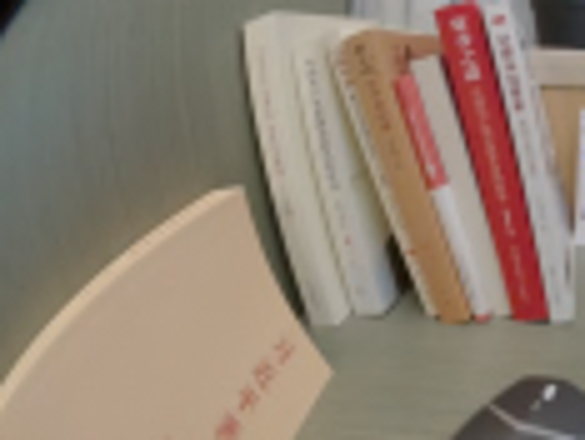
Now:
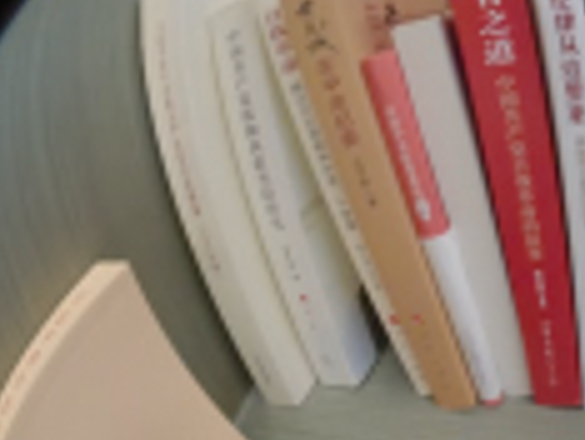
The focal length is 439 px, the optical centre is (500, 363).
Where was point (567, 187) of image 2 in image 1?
[517, 151]
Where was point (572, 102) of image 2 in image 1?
[515, 99]
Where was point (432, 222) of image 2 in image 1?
[436, 178]
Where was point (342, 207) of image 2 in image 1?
[379, 171]
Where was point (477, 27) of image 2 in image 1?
[458, 59]
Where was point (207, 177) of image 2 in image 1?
[290, 150]
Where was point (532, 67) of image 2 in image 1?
[490, 80]
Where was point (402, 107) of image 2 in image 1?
[417, 108]
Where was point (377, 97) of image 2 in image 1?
[402, 102]
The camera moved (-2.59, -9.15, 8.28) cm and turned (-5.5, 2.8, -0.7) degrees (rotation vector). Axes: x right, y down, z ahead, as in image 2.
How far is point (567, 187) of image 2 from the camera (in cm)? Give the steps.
Same point in image 1: (517, 151)
Lens distortion: too large to triangulate
Depth ≈ 16.4 cm
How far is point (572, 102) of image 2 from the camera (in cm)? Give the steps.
Same point in image 1: (515, 99)
Lens distortion: too large to triangulate
Depth ≈ 14.0 cm
